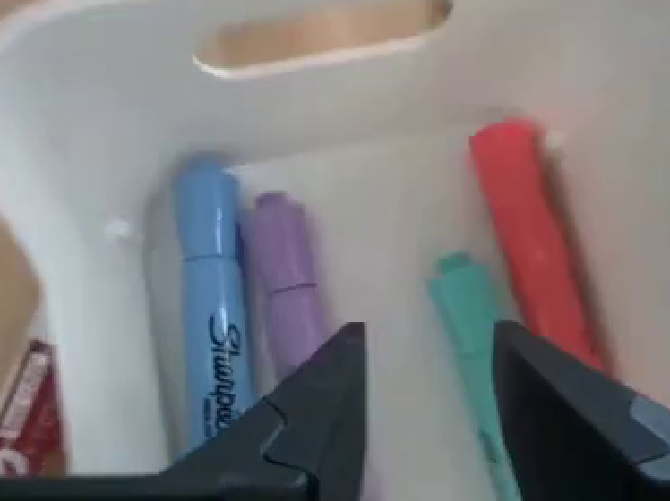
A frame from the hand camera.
Which word wrongly describes where the blue cap at (203, 183) is relative to the red-capped marker at (506, 142), right or left?
Right
To drag the white bin at (577, 45) toward the centre of the photo, which way should it be pulled, right or left?
Left
From the camera's view, which way should the red-capped marker at (506, 142) be slid if it is meant to get closer to the blue cap at (203, 183) sideways: left or right?
Left
Scanning the photo from its left edge to its right, does the centre come before or after the white bin at (577, 45)?
Before
